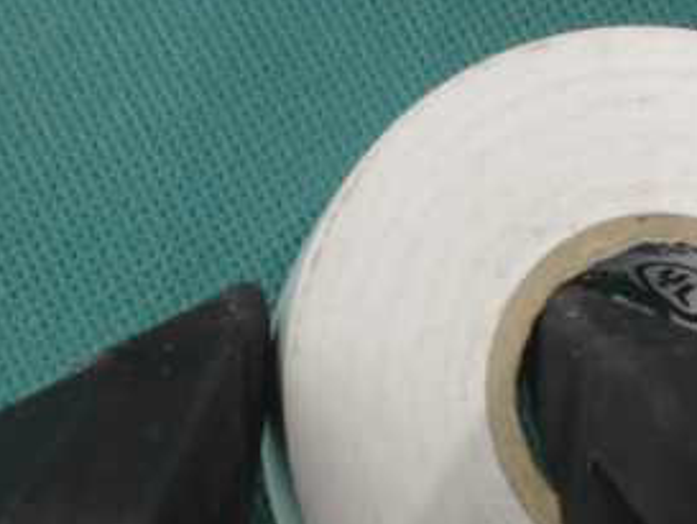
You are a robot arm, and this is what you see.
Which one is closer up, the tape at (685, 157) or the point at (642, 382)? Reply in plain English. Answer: Closer: the point at (642, 382)
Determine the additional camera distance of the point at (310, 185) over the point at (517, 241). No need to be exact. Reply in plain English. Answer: Depth difference is 26 mm.
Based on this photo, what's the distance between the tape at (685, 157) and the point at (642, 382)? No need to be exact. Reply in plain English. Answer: Best guess: 45 mm.
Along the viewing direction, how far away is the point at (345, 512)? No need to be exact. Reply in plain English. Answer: That's 148 mm.
